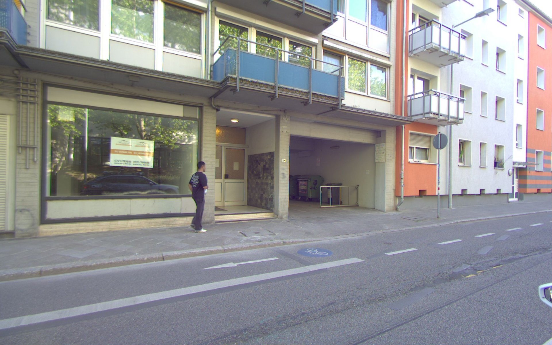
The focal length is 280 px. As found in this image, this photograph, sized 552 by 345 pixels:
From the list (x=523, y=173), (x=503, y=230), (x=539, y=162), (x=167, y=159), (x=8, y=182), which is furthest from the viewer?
(x=539, y=162)

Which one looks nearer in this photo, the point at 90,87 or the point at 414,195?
the point at 90,87

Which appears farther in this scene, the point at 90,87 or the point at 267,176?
the point at 267,176

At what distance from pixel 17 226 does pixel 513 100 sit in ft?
80.7

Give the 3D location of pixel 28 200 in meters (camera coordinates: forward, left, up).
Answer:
(6.23, 5.51, -0.56)

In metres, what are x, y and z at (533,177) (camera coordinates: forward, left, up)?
(19.54, -17.62, -0.22)

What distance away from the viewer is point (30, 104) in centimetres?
621

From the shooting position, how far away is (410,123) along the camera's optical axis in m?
12.7

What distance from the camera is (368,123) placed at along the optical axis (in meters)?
11.6

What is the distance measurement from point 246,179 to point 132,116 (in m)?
4.79

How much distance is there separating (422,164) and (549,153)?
15.9 metres

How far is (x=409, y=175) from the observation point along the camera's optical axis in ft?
41.7

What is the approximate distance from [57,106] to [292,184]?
38.5 ft

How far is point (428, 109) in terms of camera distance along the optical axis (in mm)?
11626

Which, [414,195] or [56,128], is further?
[414,195]

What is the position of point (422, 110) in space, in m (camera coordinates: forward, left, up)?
(11.76, -5.99, 2.57)

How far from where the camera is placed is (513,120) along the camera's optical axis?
18104 mm

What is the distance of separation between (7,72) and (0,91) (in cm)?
43

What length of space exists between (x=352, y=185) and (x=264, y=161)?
5733 mm

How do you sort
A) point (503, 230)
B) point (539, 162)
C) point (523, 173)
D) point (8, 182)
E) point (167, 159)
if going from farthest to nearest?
1. point (539, 162)
2. point (523, 173)
3. point (167, 159)
4. point (503, 230)
5. point (8, 182)

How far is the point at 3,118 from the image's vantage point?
6077 mm

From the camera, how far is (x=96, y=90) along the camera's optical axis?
22.7ft

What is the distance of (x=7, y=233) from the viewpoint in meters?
6.11
